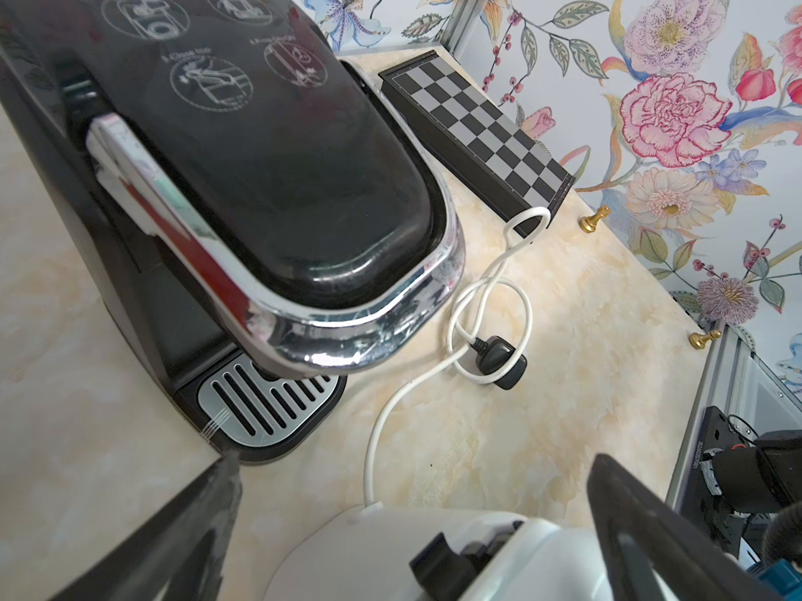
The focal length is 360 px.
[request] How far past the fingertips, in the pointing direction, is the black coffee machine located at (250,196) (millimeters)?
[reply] Roughly 37 mm.
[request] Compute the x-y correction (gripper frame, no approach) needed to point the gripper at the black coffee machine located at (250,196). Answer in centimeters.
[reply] Left: 4.7 cm / up: 6.1 cm.
